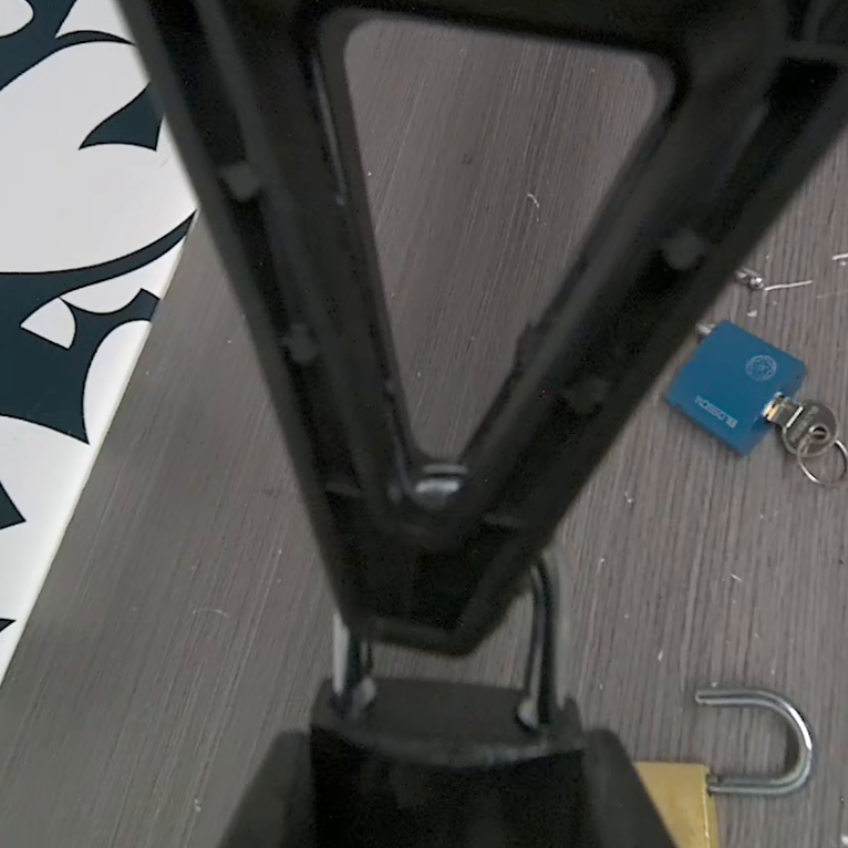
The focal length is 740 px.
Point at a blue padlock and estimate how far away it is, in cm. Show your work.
Position in the image: (740, 373)
Opposite edges: (705, 429), (766, 340)
Span in pixels = √((766 − 705)² + (429 − 340)²) = 108 px
Actual span ≈ 3.8 cm
Depth = focal length × actual span ÷ span in pixels = 740 × 3.8 ÷ 108 = 26.0 cm
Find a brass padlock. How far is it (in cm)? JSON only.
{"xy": [681, 784], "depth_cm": 23.4}
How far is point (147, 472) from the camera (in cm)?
48.2
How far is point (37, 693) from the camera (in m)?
0.45
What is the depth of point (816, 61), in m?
0.05
